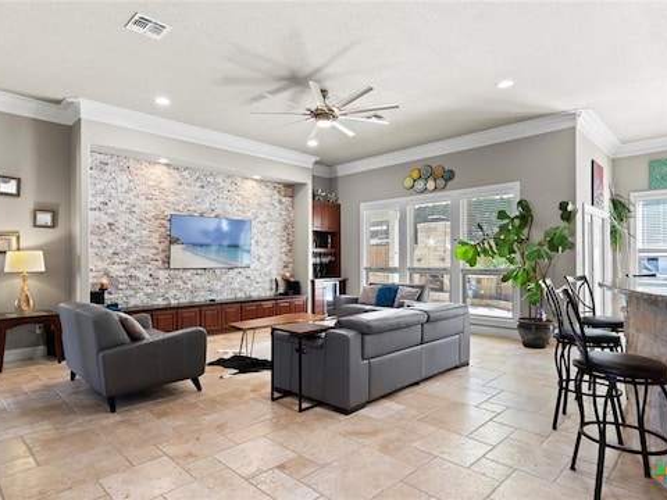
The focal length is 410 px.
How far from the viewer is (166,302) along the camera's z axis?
6226 millimetres

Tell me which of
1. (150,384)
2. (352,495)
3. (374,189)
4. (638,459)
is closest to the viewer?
(352,495)

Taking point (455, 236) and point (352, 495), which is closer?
point (352, 495)

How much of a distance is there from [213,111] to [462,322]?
3.99 meters

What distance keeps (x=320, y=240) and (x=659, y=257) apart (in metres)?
5.78

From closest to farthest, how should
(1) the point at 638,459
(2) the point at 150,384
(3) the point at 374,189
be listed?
(1) the point at 638,459 < (2) the point at 150,384 < (3) the point at 374,189

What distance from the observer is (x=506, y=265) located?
634 centimetres

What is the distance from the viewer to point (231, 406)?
11.2 feet

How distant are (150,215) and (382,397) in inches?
173

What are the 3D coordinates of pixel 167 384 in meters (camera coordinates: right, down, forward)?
(-1.48, 1.19, 3.63)

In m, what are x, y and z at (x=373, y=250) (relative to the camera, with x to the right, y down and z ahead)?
(0.76, 0.01, 8.09)

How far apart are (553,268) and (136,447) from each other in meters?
5.41

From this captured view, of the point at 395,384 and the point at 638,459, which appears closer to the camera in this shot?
the point at 638,459

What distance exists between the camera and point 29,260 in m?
4.51

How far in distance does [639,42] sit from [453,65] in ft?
5.01

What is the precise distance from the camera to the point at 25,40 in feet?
11.4

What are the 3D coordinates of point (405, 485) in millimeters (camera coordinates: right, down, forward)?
(384, 1279, 2268)

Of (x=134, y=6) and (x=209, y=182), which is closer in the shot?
(x=134, y=6)

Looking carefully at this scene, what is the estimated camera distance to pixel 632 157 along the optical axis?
711 centimetres

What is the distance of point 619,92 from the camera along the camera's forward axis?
16.0ft

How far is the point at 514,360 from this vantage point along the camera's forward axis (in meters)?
4.96

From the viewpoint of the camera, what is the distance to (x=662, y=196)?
22.4ft

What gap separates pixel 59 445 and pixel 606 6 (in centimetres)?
496
